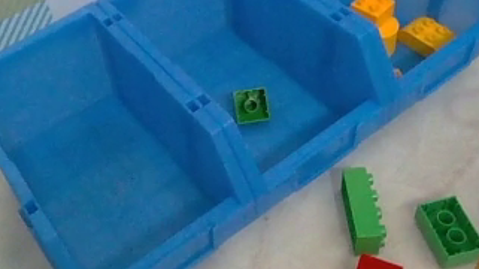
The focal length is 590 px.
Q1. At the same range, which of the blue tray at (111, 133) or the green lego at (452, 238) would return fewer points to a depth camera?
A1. The green lego.

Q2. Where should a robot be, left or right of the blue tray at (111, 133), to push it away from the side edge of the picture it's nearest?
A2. Left.

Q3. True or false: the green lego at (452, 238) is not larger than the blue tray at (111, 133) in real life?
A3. True.

